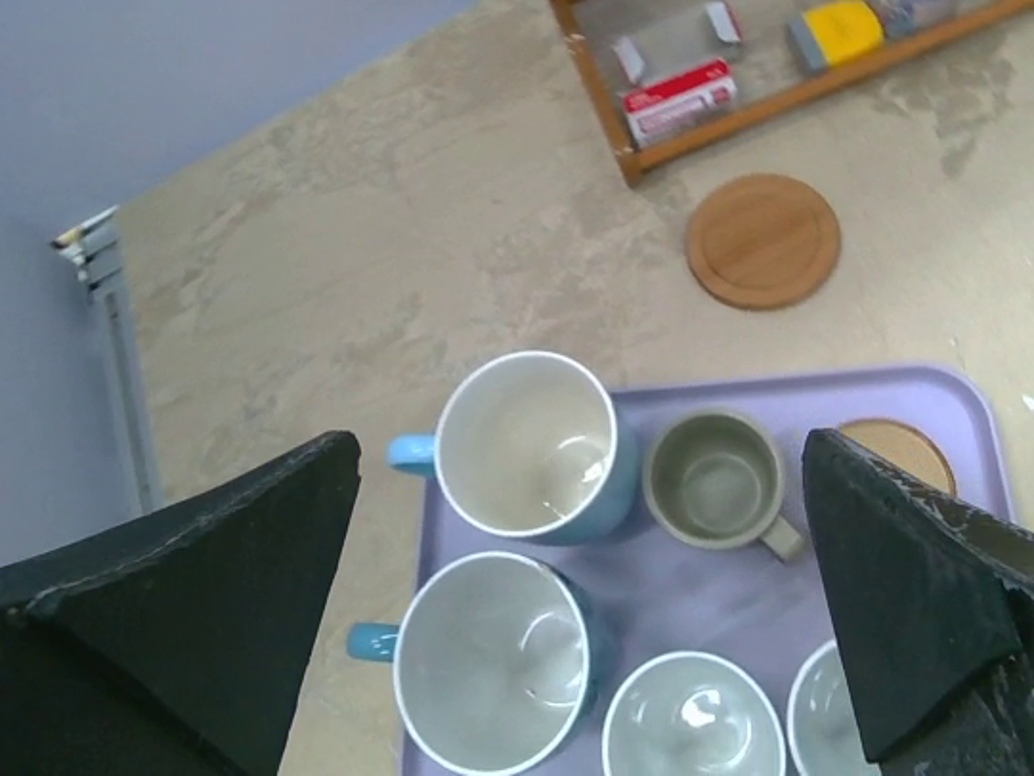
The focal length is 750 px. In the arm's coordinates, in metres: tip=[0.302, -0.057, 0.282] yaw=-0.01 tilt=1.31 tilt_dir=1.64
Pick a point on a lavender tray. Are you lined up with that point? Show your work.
Lavender tray: at (738, 604)
Where the gripper would land if lowered vertically: (727, 598)
Error right in the image ≈ 0.005 m
Error up in the image ≈ -0.003 m
Image right, in the arm's axes = (cos(yaw), sin(yaw)) = (cos(-0.01), sin(-0.01)) = (1.000, -0.010)
Image up, in the arm's axes = (-sin(yaw), cos(yaw)) = (0.010, 1.000)
Move = error right × image right + error up × image up = 0.005 × (1.000, -0.010) + (-0.003) × (0.010, 1.000) = (0.005, -0.003) m
Target = tip + move = (0.302, -0.057) + (0.005, -0.003) = (0.307, -0.060) m
Distance to move = √(0.005² + (-0.003)²) = 0.006 m
Lined up (within 0.02 m)? 0.006 < 0.02, so yes
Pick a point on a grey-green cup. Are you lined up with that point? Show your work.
Grey-green cup: at (713, 469)
Where the gripper would land if lowered vertically: (727, 598)
Error right in the image ≈ -0.003 m
Error up in the image ≈ 0.063 m
Image right, in the arm's axes = (cos(yaw), sin(yaw)) = (cos(-0.01), sin(-0.01)) = (1.000, -0.010)
Image up, in the arm's axes = (-sin(yaw), cos(yaw)) = (0.010, 1.000)
Move = error right × image right + error up × image up = -0.003 × (1.000, -0.010) + 0.063 × (0.010, 1.000) = (-0.002, 0.063) m
Target = tip + move = (0.302, -0.057) + (-0.002, 0.063) = (0.300, 0.006) m
Distance to move = √((-0.002)² + 0.063²) = 0.063 m
Lined up (within 0.02 m)? 0.063 ≥ 0.02, so no
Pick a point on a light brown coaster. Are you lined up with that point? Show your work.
Light brown coaster: at (765, 232)
Where the gripper would land if lowered vertically: (727, 598)
Error right in the image ≈ 0.037 m
Error up in the image ≈ 0.204 m
Image right, in the arm's axes = (cos(yaw), sin(yaw)) = (cos(-0.01), sin(-0.01)) = (1.000, -0.010)
Image up, in the arm's axes = (-sin(yaw), cos(yaw)) = (0.010, 1.000)
Move = error right × image right + error up × image up = 0.037 × (1.000, -0.010) + 0.204 × (0.010, 1.000) = (0.039, 0.204) m
Target = tip + move = (0.302, -0.057) + (0.039, 0.204) = (0.341, 0.147) m
Distance to move = √(0.039² + 0.204²) = 0.208 m
Lined up (within 0.02 m)? 0.208 ≥ 0.02, so no
